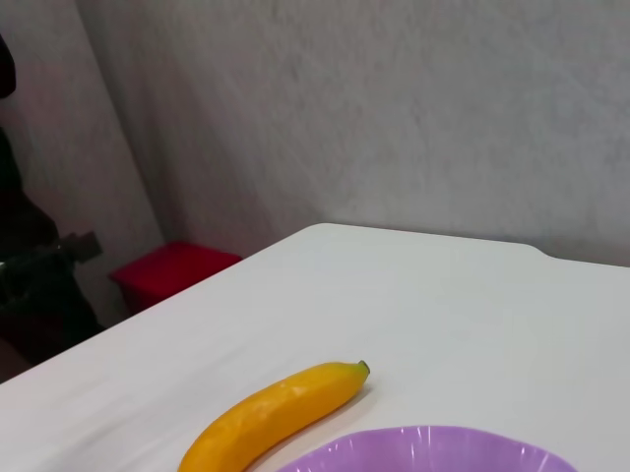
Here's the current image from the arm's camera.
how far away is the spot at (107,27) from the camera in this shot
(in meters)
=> 1.31
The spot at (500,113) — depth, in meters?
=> 0.64
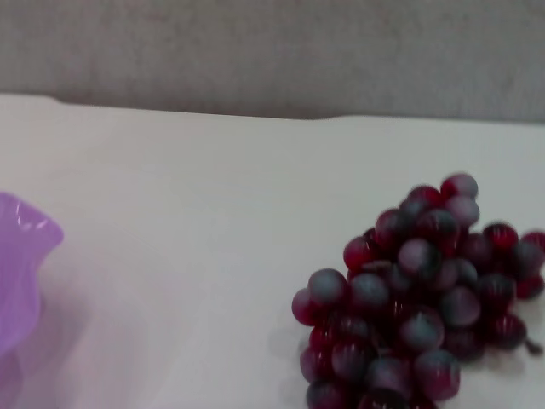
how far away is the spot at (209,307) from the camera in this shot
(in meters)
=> 0.29
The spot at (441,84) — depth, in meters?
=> 0.52
